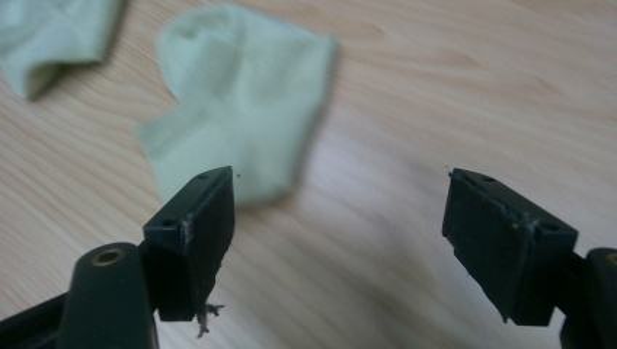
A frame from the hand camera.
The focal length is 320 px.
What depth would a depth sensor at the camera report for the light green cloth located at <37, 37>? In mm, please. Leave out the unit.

192

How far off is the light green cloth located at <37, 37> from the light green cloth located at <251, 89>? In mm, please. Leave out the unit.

143

